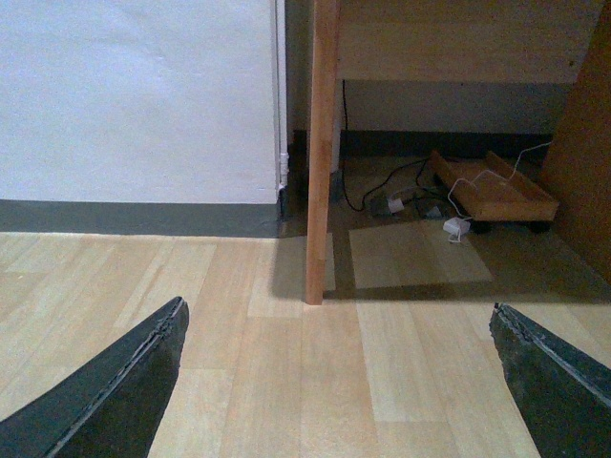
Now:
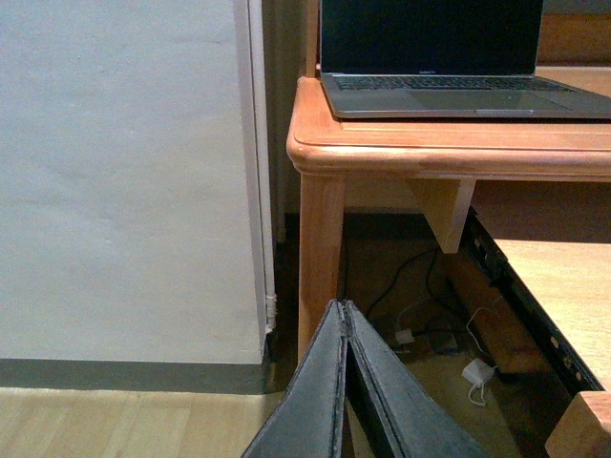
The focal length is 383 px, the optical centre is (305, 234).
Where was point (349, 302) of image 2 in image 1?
on the gripper
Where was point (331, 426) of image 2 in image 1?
on the gripper
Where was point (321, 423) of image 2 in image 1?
on the gripper
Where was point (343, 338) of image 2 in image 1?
on the gripper
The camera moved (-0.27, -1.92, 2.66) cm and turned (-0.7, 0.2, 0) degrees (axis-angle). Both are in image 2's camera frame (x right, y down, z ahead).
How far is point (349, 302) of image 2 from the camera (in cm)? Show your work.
Match in image 1: it moves with the camera, so can't triangulate
Estimated depth: about 9.7 cm
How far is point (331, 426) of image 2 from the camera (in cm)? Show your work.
Match in image 1: it moves with the camera, so can't triangulate
Estimated depth: about 6.1 cm
